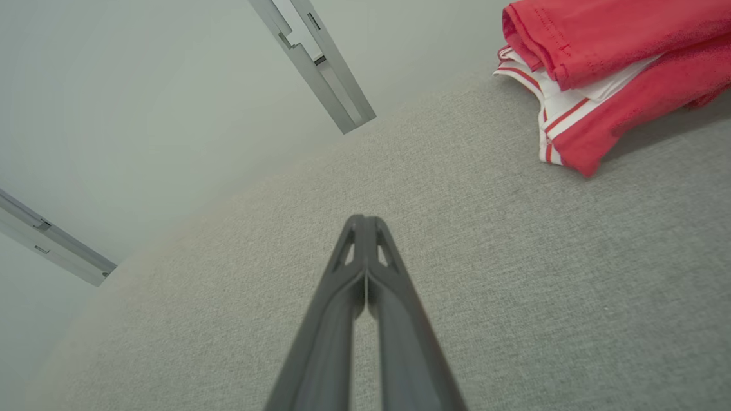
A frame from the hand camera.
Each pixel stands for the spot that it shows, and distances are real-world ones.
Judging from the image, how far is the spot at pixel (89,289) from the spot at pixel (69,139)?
48.8 cm
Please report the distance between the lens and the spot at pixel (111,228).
98.5 cm
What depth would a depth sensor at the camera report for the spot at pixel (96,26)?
61.9 cm
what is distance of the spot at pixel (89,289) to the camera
96.4 cm
